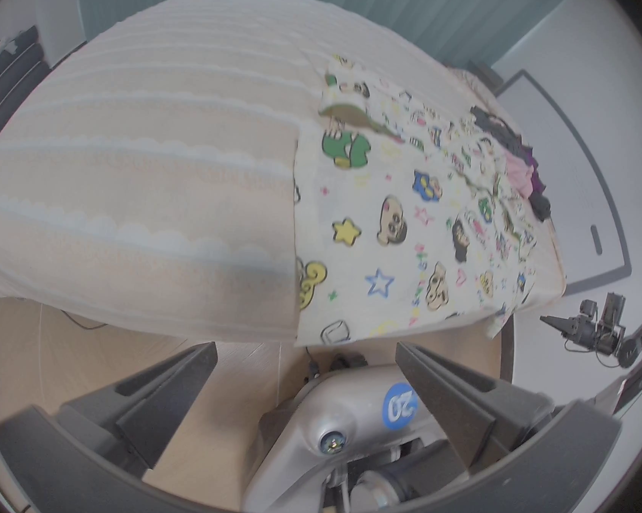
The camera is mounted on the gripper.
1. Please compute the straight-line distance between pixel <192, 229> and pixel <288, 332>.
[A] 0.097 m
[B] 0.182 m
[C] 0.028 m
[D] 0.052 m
[A] 0.097 m
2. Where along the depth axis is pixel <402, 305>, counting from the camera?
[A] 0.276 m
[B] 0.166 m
[B] 0.166 m
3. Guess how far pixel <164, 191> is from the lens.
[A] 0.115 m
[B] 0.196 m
[A] 0.115 m
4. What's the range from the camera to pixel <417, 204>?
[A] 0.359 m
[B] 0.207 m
[B] 0.207 m
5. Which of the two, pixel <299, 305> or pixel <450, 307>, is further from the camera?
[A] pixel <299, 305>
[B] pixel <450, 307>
[B] pixel <450, 307>
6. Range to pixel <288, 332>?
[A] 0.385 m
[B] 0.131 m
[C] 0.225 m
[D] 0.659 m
[B] 0.131 m
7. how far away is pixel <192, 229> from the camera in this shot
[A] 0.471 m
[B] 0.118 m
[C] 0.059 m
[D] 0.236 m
[B] 0.118 m
